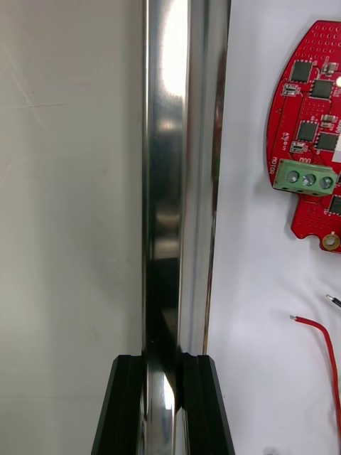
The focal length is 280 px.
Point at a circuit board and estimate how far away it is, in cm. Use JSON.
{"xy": [312, 143], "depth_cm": 9.6}
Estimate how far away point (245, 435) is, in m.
0.135
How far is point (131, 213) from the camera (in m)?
0.109
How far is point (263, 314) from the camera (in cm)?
11.7
